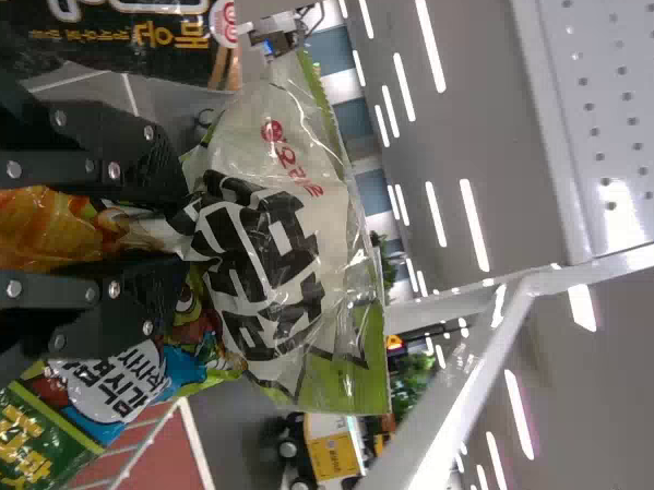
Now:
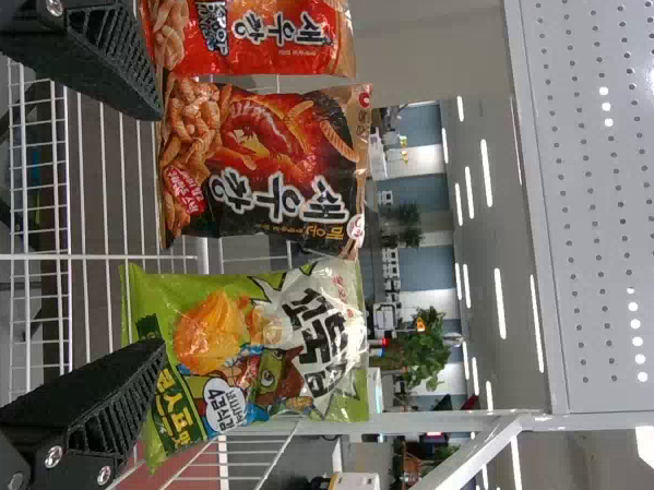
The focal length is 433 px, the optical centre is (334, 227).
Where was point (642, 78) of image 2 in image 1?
out of view
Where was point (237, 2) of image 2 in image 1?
out of view
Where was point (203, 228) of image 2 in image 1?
out of view
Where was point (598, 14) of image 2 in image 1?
out of view
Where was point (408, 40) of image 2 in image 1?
out of view
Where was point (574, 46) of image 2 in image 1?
out of view
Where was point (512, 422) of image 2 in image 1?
[522, 288]
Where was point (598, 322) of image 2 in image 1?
[620, 119]
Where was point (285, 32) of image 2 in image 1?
out of view
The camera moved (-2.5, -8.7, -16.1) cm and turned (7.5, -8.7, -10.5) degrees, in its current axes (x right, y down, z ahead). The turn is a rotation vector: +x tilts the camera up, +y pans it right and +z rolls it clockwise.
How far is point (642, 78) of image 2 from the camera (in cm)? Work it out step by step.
Same point in image 1: out of view, so can't triangulate
Depth by eye ≈ 40.9 cm
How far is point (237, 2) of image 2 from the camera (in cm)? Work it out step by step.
Same point in image 1: out of view, so can't triangulate
Depth by eye ≈ 40.6 cm
